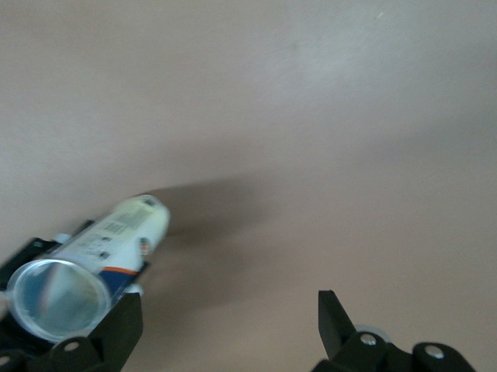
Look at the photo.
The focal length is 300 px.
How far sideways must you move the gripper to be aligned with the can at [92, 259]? left 0.120 meters
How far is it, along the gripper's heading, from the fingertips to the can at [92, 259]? 0.085 meters
